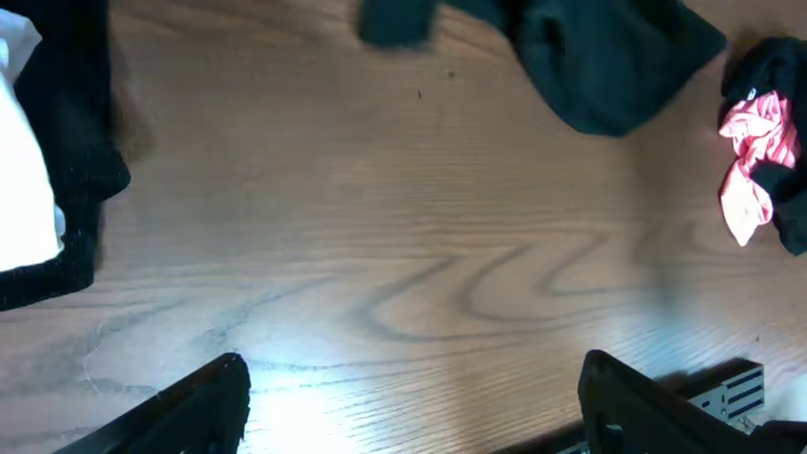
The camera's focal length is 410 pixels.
**Question:** hmm, the white garment seen at <29, 209>... left of my hand or right? Tell me briefly.
**Answer:** Confirmed: left.

**Question:** Relative to the TCP, is the black garment seen at <612, 52> off to the right? Answer yes or no.
**Answer:** yes

**Question:** Distance the end effector must still advance to draw level with the black garment seen at <612, 52> (millimetres)? A rough figure will do. Tell me briefly.
**Answer:** About 385 mm along the axis.

**Question:** how far ahead of the gripper tips is the white garment seen at <29, 209> along its axis
Measure in millimetres. A rough figure will do. Tell me briefly.
**Answer:** 95 mm forward.

